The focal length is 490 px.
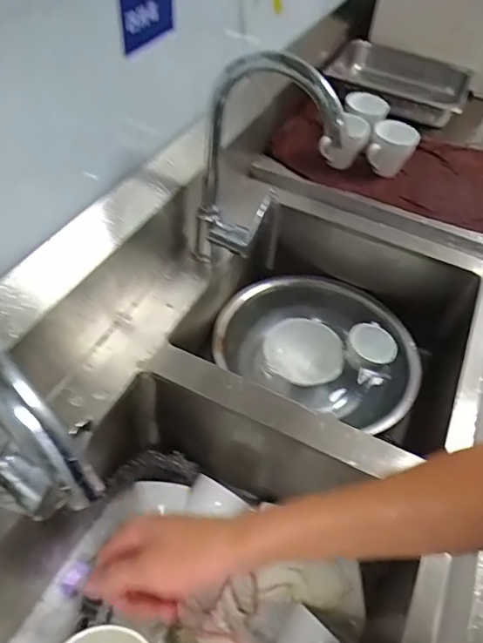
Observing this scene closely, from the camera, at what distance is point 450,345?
92.2cm

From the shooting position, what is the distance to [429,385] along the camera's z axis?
0.969 metres

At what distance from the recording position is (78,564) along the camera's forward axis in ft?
2.235

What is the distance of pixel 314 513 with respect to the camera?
349mm

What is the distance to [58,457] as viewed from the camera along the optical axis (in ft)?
0.882

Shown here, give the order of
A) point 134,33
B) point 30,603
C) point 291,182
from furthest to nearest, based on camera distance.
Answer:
point 291,182
point 30,603
point 134,33

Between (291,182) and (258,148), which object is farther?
(258,148)

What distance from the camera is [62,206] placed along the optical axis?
979 millimetres

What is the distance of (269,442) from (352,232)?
405 mm

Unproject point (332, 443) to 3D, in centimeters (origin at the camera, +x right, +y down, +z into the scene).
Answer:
(11.1, 15.0, 60.2)

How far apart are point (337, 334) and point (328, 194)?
0.260 meters

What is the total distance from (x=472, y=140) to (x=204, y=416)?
817 mm

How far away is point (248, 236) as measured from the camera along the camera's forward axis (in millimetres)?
749

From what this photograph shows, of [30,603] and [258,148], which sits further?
[258,148]

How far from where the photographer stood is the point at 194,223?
0.756 metres

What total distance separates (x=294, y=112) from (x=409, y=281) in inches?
14.30

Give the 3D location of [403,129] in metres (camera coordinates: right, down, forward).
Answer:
(0.302, -0.359, 0.920)

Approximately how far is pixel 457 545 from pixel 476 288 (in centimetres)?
58.9

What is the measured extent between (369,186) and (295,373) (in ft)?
1.215

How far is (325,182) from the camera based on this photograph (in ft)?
2.965

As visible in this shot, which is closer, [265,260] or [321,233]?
[321,233]

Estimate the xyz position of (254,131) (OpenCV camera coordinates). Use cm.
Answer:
(2.5, -37.6, 97.6)

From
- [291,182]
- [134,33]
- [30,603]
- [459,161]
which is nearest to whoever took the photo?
[134,33]
